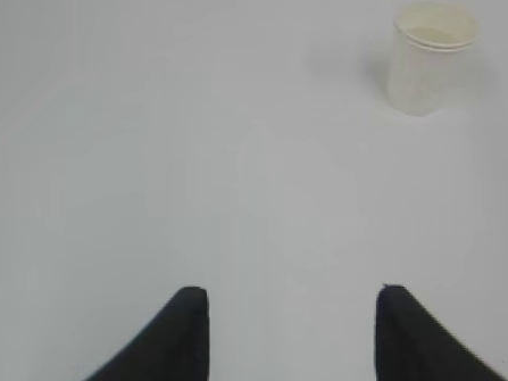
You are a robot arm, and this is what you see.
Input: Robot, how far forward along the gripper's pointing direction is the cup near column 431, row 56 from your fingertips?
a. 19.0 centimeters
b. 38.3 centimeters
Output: b. 38.3 centimeters
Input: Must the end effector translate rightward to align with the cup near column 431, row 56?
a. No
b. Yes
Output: b. Yes
